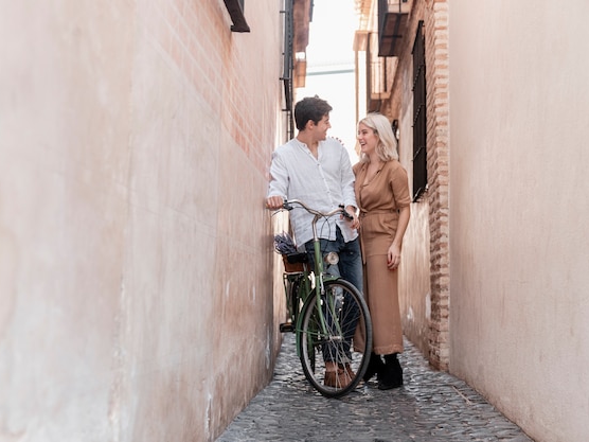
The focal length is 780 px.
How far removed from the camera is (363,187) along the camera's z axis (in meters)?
5.64

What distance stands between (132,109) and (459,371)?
4157mm

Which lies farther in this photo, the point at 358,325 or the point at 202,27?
the point at 358,325

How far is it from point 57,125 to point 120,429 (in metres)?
0.85

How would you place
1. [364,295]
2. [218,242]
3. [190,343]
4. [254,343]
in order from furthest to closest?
[364,295] → [254,343] → [218,242] → [190,343]

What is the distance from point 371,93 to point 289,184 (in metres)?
9.26

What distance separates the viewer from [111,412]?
6.34 ft

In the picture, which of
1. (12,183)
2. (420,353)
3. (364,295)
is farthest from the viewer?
(420,353)

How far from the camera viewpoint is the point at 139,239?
2.16 m

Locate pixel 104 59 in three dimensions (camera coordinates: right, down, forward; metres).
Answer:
(-0.45, -0.38, 1.83)

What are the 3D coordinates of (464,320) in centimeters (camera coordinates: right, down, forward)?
(119, 70, 545)

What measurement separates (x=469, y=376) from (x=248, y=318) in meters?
1.69

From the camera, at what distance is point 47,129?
58.6 inches

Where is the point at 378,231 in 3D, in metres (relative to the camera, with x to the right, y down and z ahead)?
(0.60, 0.08, 5.53)

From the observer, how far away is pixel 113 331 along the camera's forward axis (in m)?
1.94

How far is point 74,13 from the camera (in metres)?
1.63

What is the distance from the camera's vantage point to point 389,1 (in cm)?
946

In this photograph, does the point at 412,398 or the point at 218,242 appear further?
the point at 412,398

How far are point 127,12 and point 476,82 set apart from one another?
11.5 ft

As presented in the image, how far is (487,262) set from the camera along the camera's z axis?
4.62 m

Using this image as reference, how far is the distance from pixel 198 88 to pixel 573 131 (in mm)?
1436

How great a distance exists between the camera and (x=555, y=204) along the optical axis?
10.4 feet

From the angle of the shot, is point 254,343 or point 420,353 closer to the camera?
point 254,343
